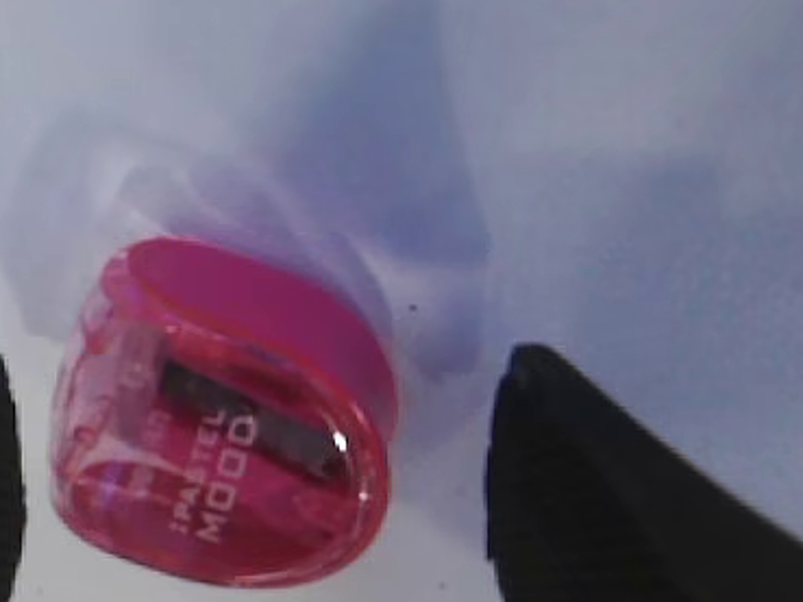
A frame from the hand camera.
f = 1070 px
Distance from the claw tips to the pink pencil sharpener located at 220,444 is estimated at 0.8 cm.
